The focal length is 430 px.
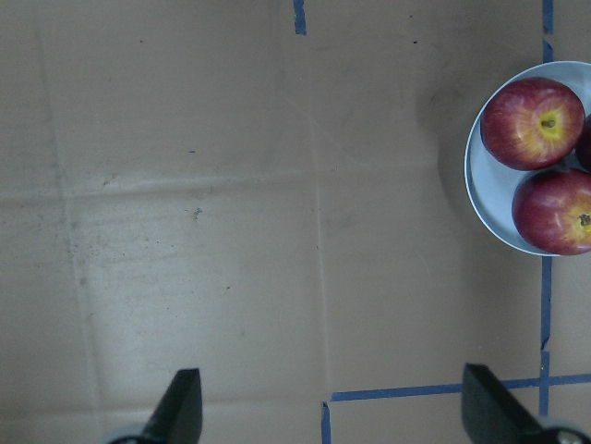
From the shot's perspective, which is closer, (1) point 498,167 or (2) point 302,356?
(1) point 498,167

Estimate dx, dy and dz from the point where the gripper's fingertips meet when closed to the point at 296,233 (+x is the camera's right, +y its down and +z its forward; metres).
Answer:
(-0.012, -0.046, 0.274)

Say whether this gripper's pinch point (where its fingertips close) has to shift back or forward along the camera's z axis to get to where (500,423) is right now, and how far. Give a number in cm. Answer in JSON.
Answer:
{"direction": "back", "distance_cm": 4.4}

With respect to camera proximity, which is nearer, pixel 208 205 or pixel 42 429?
pixel 208 205

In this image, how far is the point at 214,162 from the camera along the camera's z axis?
1.389ft

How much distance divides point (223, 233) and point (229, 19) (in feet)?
0.670

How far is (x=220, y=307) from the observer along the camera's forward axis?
445 millimetres

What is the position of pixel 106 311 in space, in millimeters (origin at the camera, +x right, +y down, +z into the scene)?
(-197, 92, 444)

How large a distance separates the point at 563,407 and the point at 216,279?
1.309 feet

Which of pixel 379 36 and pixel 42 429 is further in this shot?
pixel 42 429

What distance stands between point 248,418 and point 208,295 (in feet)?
0.469

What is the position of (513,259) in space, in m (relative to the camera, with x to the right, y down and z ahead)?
(0.221, 0.038, 0.439)

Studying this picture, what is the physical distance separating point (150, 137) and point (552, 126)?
35.9cm

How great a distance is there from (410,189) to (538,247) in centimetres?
12.8

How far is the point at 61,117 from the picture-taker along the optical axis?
1.367 ft

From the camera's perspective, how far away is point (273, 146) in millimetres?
422

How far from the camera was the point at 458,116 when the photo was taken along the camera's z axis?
418mm

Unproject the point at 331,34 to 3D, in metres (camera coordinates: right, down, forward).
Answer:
(0.032, -0.177, 0.407)

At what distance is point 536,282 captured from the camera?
44.2cm

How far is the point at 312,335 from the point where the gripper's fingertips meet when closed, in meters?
0.296

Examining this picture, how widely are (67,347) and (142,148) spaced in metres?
0.224

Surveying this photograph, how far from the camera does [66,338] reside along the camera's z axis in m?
0.449

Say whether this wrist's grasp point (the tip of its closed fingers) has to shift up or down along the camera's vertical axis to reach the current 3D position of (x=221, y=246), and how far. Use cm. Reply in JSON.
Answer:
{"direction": "up", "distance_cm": 3.3}

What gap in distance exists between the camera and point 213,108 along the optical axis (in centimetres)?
41.6

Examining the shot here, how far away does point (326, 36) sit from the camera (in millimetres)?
407
